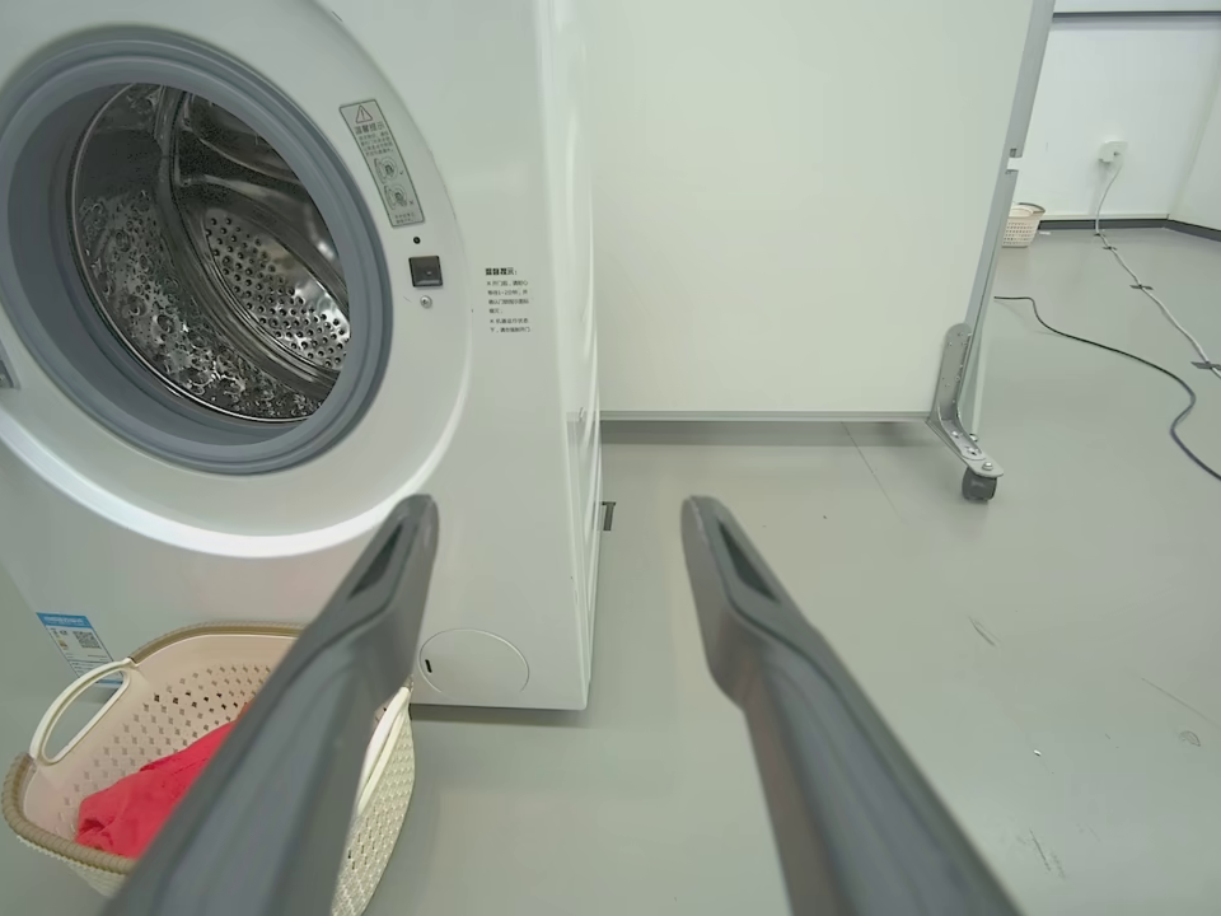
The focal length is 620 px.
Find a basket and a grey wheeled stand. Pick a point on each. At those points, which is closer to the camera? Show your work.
Basket: pixel (193, 676), depth ≈ 61.0 cm
Grey wheeled stand: pixel (978, 481), depth ≈ 92.1 cm
Depths: 61.0 < 92.1
Closer to the camera: basket
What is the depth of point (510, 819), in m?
0.568
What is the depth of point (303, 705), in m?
0.070
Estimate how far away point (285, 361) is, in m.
0.881
